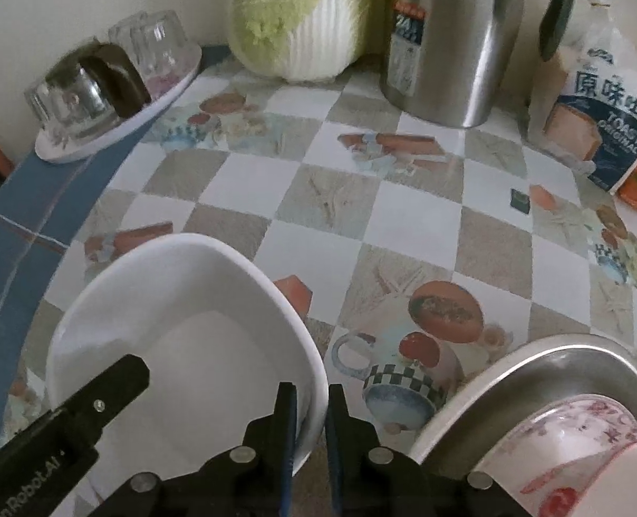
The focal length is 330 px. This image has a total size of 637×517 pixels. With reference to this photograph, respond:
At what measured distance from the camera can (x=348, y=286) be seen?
0.689 feet

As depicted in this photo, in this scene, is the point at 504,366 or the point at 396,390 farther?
the point at 396,390

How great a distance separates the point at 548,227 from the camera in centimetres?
23.2

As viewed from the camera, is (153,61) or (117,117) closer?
(117,117)

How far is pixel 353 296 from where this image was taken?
0.207 meters

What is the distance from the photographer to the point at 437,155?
0.269 m

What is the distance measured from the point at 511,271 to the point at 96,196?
376mm

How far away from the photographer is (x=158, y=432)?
134mm

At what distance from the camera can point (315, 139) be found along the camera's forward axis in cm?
28.0

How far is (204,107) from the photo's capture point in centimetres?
31.7

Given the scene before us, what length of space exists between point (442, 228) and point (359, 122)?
0.448 ft

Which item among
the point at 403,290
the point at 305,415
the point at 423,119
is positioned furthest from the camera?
the point at 423,119

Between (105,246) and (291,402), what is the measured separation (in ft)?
0.758

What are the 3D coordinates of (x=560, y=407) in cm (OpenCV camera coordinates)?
(11.9, 6.5, 11.1)

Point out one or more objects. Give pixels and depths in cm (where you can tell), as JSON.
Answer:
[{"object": "steel basin", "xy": [499, 379], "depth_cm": 11.6}, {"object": "floral bowl", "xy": [578, 437]}]

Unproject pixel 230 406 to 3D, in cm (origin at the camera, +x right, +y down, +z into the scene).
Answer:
(-4.6, 7.7, 15.2)

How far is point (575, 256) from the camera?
0.716 ft

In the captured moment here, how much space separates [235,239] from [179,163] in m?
0.113
